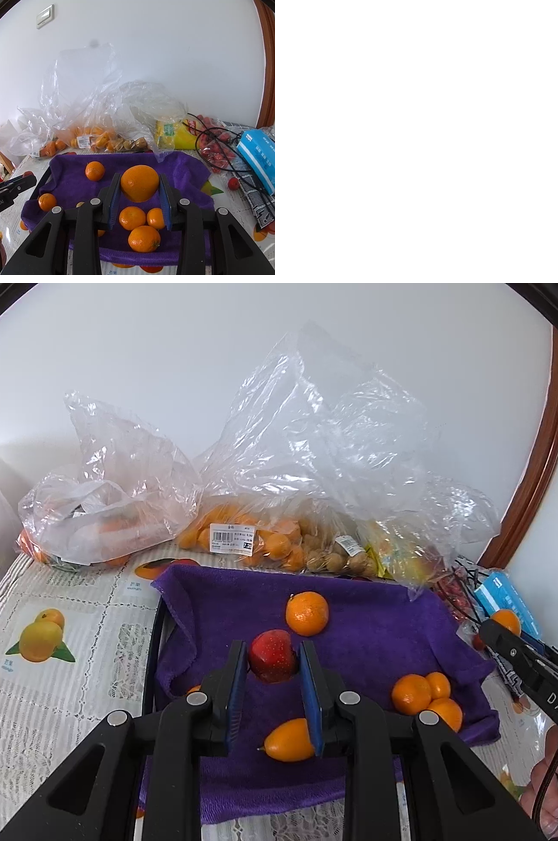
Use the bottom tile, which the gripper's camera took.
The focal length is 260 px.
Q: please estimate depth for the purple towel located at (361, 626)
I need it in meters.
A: Around 0.288 meters.
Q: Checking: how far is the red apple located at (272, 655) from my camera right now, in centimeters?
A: Looks like 10.4 centimeters.
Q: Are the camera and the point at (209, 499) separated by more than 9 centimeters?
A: Yes.
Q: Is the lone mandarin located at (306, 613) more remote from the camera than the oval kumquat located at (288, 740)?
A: Yes.
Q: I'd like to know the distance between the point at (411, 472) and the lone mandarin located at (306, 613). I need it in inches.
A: Roughly 6.4 inches.
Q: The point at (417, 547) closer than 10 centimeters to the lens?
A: No.
